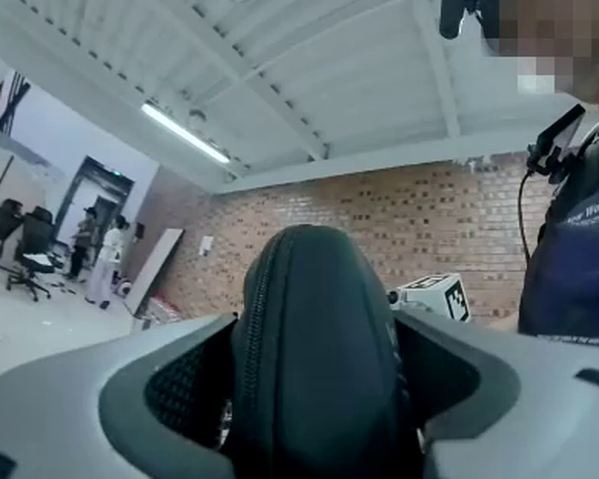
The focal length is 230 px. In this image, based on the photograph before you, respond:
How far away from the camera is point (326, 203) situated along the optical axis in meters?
2.418

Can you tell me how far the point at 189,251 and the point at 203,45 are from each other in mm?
3142

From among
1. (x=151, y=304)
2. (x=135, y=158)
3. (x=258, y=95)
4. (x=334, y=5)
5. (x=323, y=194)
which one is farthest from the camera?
(x=135, y=158)

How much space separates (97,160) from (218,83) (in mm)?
4880

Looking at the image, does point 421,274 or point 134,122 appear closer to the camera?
point 421,274

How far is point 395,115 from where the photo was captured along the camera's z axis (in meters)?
1.937

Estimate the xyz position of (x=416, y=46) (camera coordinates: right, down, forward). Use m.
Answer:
(0.857, -1.369, 1.198)

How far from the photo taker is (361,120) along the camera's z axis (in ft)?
6.973

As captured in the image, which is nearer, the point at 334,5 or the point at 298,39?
the point at 334,5

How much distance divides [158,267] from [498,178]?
4.830m

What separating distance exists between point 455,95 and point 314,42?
1.292 metres

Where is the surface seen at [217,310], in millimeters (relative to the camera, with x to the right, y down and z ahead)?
(-1032, 921, 2876)

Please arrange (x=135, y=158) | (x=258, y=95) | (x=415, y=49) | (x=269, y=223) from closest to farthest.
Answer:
(x=415, y=49) < (x=258, y=95) < (x=269, y=223) < (x=135, y=158)

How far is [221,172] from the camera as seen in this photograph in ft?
12.350

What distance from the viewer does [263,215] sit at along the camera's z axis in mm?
2962

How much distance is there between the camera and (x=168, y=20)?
3.754 feet

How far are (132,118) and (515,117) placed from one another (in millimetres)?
4492

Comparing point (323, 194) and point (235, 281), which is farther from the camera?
point (235, 281)

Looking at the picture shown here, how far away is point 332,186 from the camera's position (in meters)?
2.440

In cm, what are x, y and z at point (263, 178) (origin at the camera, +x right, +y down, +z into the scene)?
(-52.8, -86.6, 324.0)

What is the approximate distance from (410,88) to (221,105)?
2029mm

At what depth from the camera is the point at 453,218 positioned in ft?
5.209

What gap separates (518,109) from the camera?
1.338 metres
